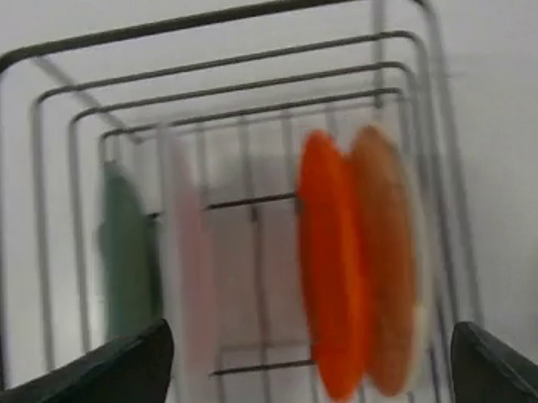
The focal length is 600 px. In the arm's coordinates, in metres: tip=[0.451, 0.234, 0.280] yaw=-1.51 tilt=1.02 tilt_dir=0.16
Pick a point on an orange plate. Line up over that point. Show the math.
Orange plate: at (334, 253)
Going straight down, the gripper lands at: (364, 339)
Offset right in the image ≈ -0.015 m
Offset up in the image ≈ 0.042 m
Image right, in the arm's axes = (cos(yaw), sin(yaw)) = (cos(-1.51), sin(-1.51)) = (0.061, -0.998)
Image up, in the arm's axes = (-sin(yaw), cos(yaw)) = (0.998, 0.061)
Move = offset right × image right + offset up × image up = -0.015 × (0.061, -0.998) + 0.042 × (0.998, 0.061) = (0.041, 0.018) m
Goal = tip + move = (0.451, 0.234) + (0.041, 0.018) = (0.492, 0.252) m
Distance to move = √(0.041² + 0.018²) = 0.045 m
Already lined up (within 0.02 m)? 0.045 ≥ 0.02, so no
